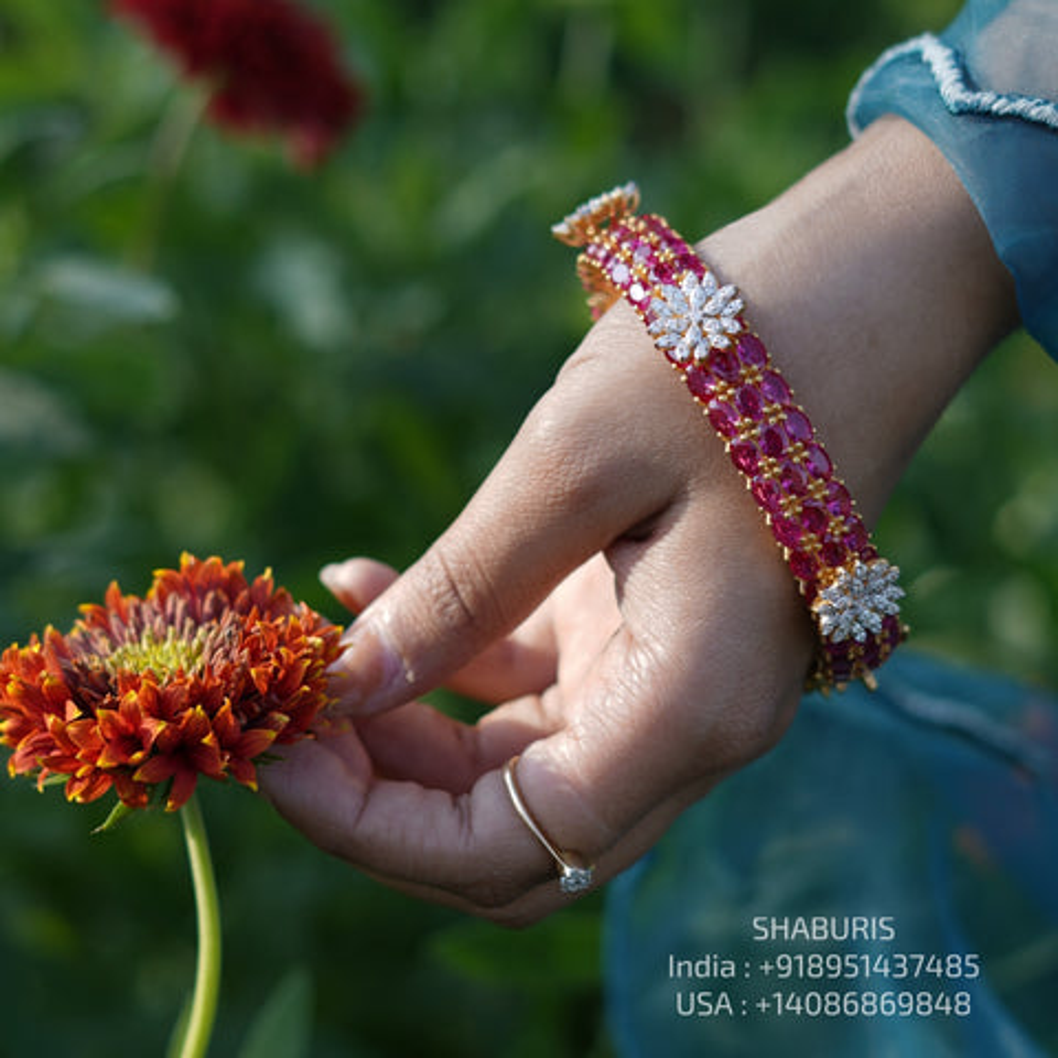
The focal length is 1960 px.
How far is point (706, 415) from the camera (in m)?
0.23
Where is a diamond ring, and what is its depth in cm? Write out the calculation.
Position in the image: (563, 858)
Opposite edges: (503, 765), (583, 891)
Size in the image = sqrt((583 - 503)^2 + (891 - 765)^2) = 149 px
Actual size: about 1.8 cm
Distance from the camera = focal length * actual size / size in the image = 1960 * 1.8 / 149 = 23.7 cm
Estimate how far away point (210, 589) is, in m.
0.23
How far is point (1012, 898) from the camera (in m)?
0.32
